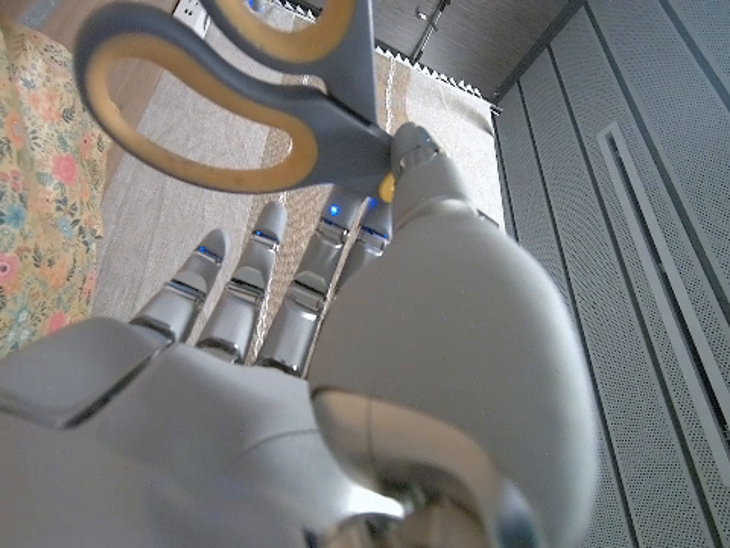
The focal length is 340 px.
Operator: distance camera the point at column 548, row 58
[inches] Just the number.
Robot: 79
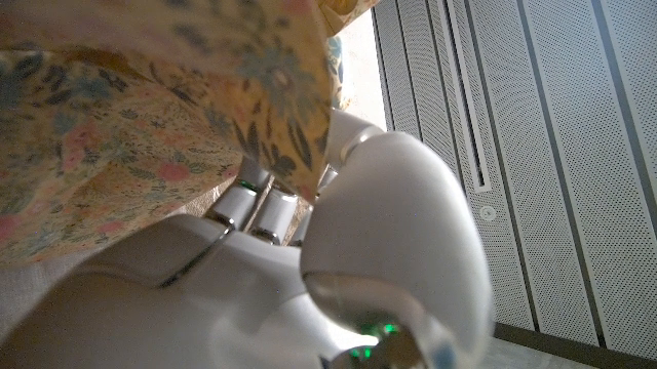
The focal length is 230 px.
Operator: distance camera the point at column 572, row 51
[inches] Just the number.
Robot: 34
